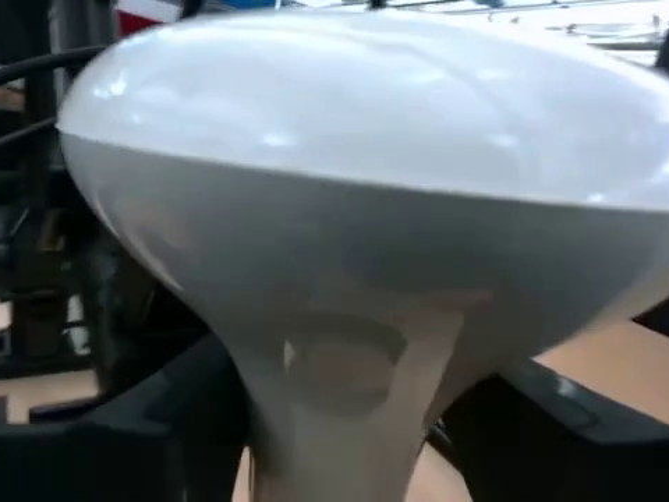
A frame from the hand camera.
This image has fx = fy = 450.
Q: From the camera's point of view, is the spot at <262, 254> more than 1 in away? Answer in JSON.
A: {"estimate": true}
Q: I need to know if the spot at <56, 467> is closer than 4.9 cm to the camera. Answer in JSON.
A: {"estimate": true}
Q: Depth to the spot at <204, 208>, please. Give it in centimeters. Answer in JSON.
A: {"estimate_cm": 5.9}
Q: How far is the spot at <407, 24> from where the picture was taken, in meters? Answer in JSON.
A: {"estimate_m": 0.067}
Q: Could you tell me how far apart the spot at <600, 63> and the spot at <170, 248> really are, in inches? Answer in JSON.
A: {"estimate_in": 2.7}
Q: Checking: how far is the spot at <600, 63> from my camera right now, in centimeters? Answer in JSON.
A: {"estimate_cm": 6.7}
